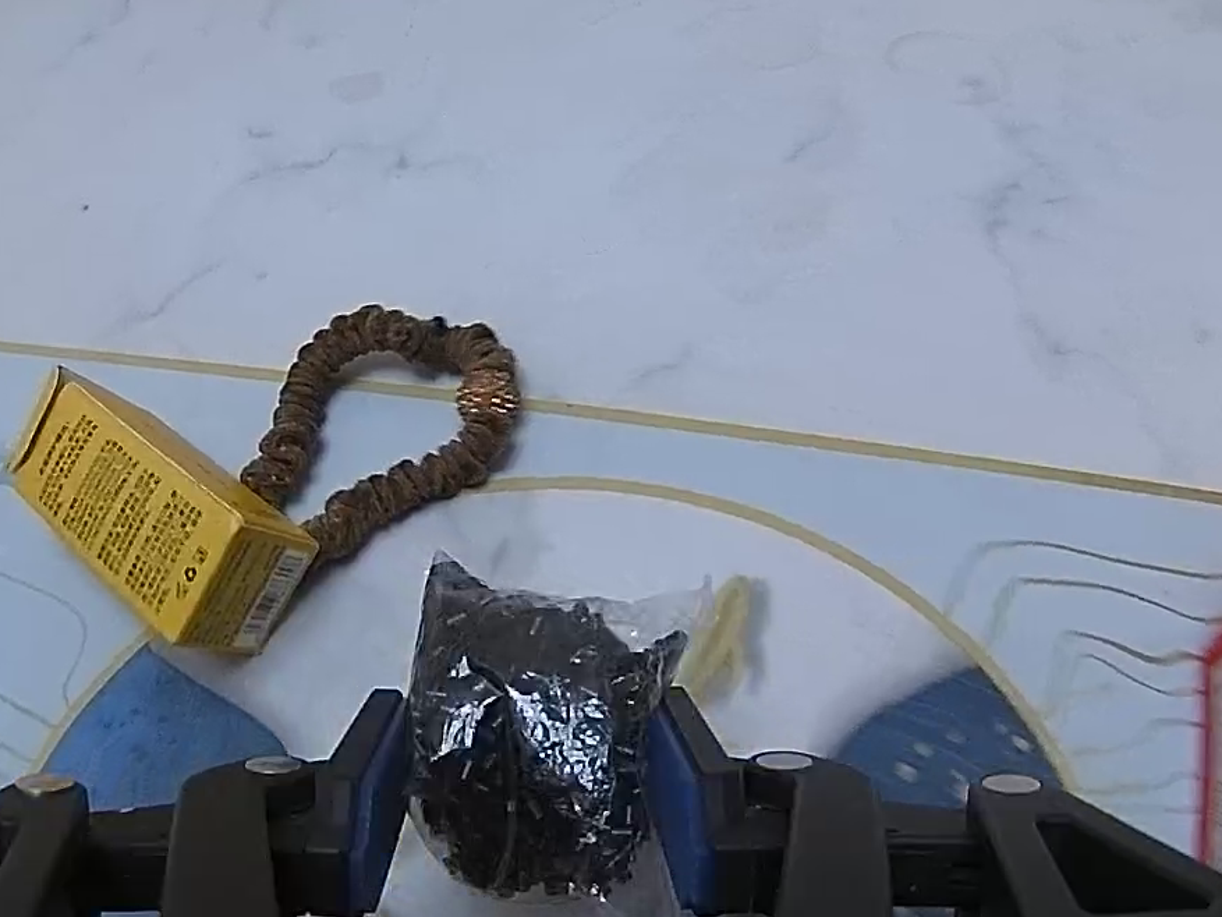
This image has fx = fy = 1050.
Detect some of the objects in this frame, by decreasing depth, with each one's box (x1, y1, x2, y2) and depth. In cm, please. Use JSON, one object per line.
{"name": "brown beaded bracelet", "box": [240, 305, 521, 563], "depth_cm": 25.0}
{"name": "yellow box", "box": [10, 367, 316, 654], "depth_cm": 20.5}

